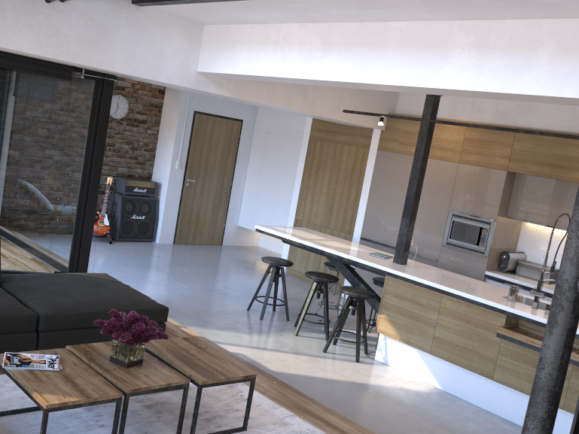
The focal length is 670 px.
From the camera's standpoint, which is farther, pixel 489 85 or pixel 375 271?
pixel 375 271

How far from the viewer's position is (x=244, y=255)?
10.7m

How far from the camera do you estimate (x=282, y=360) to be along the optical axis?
5907 millimetres

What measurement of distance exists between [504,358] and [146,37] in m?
4.12

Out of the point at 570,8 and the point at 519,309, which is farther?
the point at 519,309

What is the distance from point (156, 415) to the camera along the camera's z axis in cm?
386

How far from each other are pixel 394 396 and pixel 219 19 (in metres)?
3.58

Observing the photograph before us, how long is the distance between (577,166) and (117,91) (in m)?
6.34

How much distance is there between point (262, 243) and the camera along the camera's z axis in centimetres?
1174

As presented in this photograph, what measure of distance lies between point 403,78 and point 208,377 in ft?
8.09

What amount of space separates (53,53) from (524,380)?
15.1 ft

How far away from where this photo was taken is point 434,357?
5992 mm

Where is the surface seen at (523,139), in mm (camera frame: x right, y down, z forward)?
(2497, -829, 7286)

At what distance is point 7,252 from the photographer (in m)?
6.25

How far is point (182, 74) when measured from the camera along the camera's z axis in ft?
20.8

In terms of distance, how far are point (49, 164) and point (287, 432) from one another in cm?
371

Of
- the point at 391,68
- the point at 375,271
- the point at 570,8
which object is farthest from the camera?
the point at 375,271

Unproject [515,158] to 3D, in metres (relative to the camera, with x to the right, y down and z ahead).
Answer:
(2.43, -0.63, 7.34)

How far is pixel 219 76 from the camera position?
6.58 metres

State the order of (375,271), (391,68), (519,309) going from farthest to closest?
(375,271)
(519,309)
(391,68)

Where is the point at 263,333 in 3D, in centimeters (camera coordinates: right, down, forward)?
(-26, 116, 661)

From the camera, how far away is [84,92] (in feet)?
20.7

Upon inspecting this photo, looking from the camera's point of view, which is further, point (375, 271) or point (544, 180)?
point (544, 180)
